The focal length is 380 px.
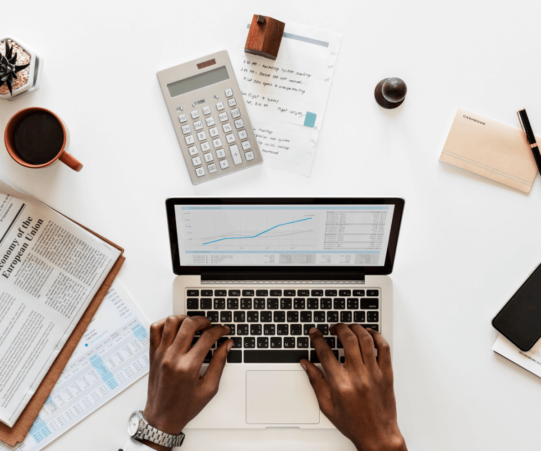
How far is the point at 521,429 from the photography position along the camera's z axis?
0.78 metres

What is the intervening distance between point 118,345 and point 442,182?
0.75m

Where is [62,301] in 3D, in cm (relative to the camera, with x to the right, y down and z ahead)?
(-42, 16, 77)

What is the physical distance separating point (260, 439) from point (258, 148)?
1.91 feet

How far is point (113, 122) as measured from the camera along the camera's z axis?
763mm

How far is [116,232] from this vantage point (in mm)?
780

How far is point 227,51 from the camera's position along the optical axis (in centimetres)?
75

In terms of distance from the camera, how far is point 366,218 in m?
0.67

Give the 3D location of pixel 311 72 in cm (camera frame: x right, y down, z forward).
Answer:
(8, -31, 76)

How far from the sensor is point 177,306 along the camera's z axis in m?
0.72

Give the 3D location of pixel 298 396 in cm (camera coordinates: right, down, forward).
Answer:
(5, 33, 73)

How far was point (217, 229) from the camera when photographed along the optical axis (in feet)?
2.24

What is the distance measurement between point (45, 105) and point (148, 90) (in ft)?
0.69

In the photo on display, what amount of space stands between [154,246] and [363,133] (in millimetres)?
486

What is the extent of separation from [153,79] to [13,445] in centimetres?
78

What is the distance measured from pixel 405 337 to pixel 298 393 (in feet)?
0.81

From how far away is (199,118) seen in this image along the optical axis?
748 millimetres

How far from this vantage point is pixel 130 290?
2.57 ft
